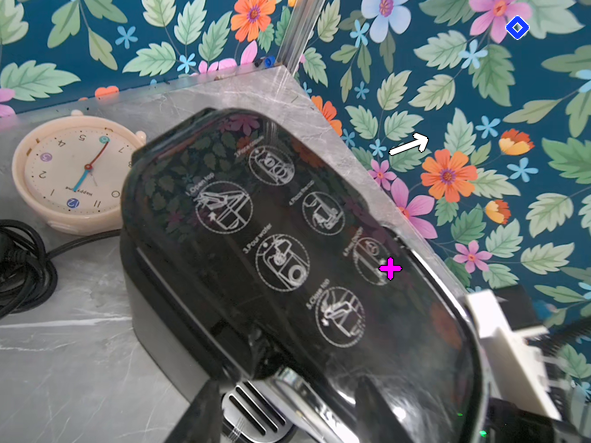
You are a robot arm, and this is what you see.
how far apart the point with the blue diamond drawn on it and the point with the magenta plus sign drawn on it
40cm
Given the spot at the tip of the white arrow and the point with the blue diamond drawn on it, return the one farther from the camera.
the spot at the tip of the white arrow
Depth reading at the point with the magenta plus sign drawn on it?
14cm
